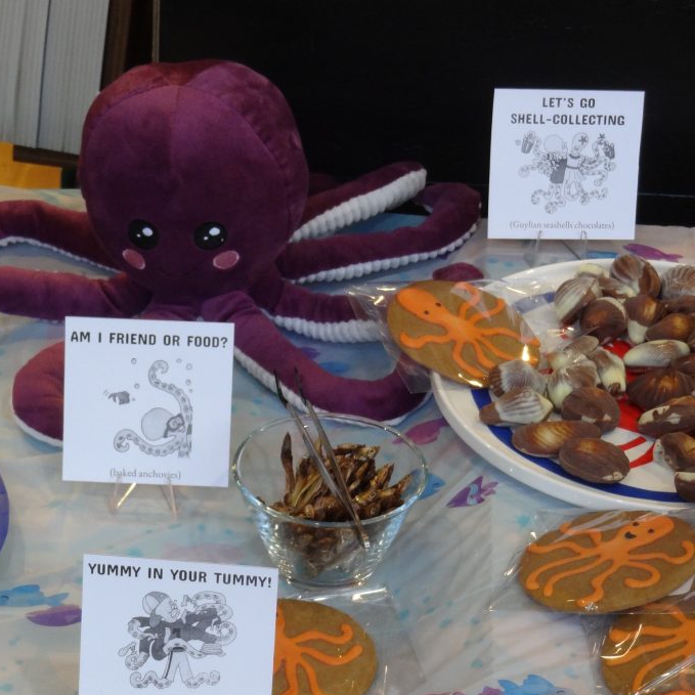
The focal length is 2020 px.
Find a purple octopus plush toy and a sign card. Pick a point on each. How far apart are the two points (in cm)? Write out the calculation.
Purple octopus plush toy: at (197, 242), depth ≈ 146.9 cm
Sign card: at (175, 651), depth ≈ 119.9 cm
Gap in the image plane ≈ 26.5 cm
Depth gap = 146.9 - 119.9 = 27.0 cm
Total distance = √(gap in the image plane² + depth gap²) = √(26.5² + 27.0²) = 37.8 cm
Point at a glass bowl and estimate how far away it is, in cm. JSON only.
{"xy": [312, 534], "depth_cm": 131.0}
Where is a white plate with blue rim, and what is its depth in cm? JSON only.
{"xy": [548, 471], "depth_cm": 137.1}
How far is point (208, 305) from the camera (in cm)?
153.2
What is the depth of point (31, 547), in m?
1.395
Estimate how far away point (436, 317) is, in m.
1.492
